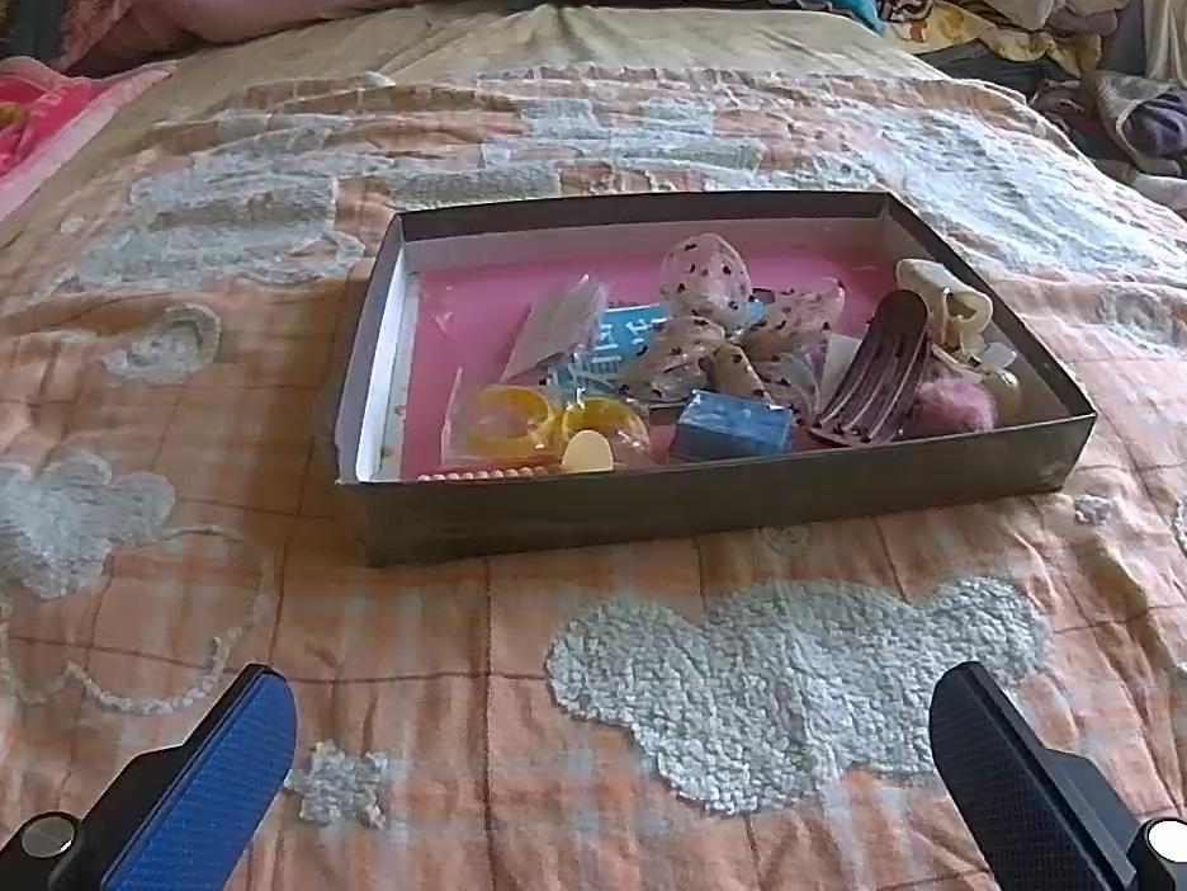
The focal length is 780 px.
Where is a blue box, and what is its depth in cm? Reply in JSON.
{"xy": [733, 428], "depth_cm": 28.6}
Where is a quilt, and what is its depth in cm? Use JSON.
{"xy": [737, 796], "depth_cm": 21.6}
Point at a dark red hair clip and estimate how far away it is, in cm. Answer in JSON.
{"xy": [876, 383], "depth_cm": 31.1}
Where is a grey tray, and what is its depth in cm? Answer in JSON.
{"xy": [712, 507], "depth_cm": 27.4}
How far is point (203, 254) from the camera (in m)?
0.463
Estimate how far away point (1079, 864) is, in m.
0.064
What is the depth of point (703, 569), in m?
0.279
